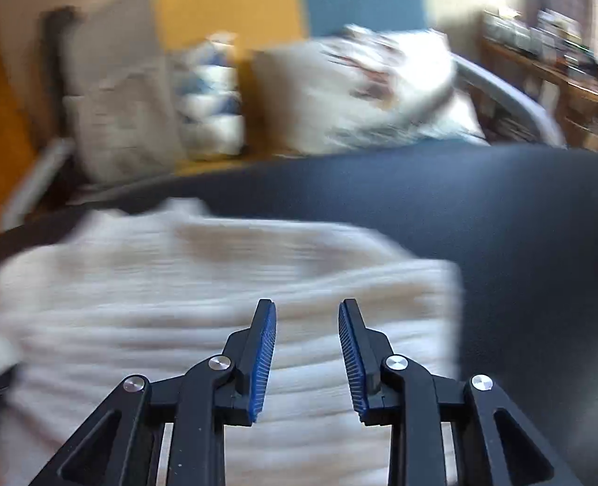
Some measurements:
Of the two, point (469, 375) and point (175, 228), the farther is point (175, 228).
Between point (215, 71) and point (436, 230), the one that lies farther from the camera is point (215, 71).
Looking through the camera, point (412, 199) is about 23 cm away.
Point (367, 45) appears at a camera distance of 55 cm.
The estimated distance from point (215, 71) to point (175, 228) is 54 cm.
